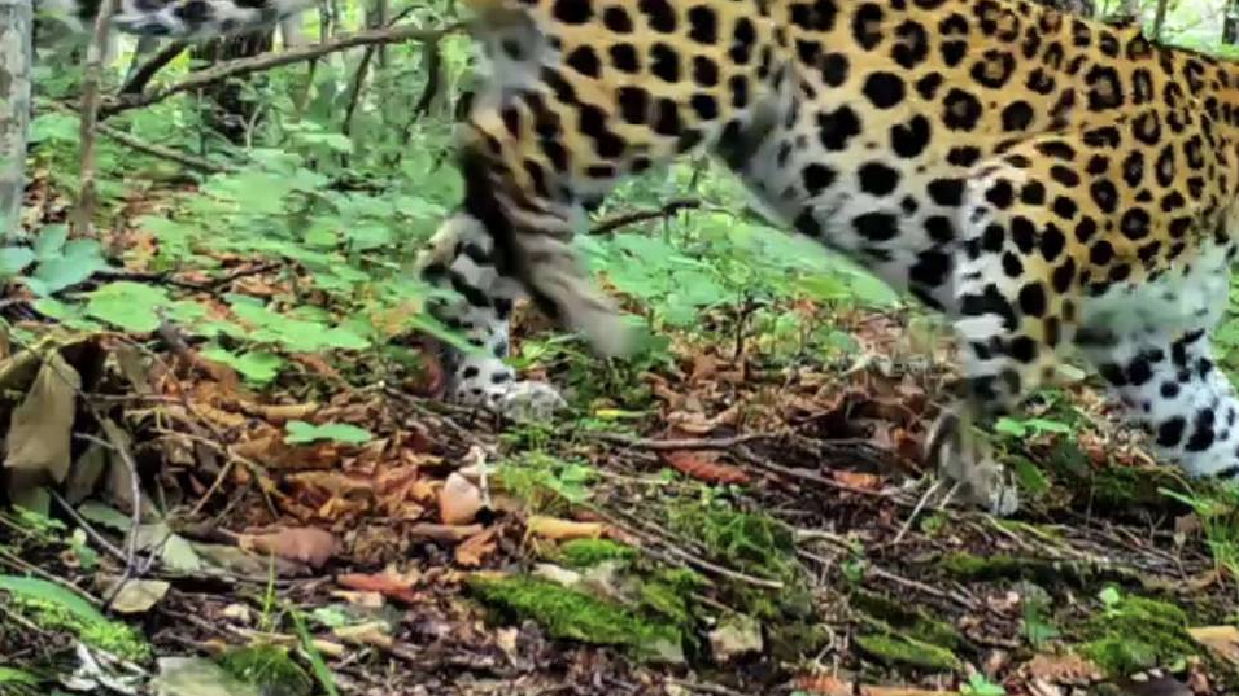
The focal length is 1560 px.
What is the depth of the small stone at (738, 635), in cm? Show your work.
Edges: (708, 643), (762, 631)
Physical size ~ 12.1 cm
Apparent size = sqrt((762 - 708)**2 + (643 - 631)**2) = 55 px
Distance = focal length * physical size / apparent size = 1560 * 12.1 / 55 = 343.2 cm
